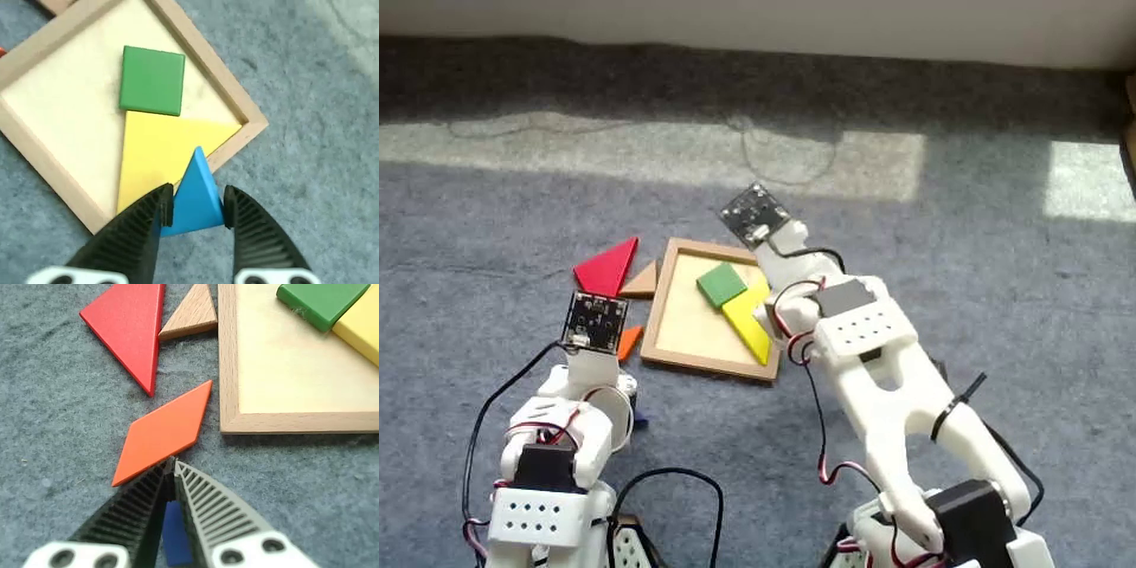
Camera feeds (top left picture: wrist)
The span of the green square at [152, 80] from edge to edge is 0.03 metres.
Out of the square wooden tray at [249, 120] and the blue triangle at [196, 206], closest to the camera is the blue triangle.
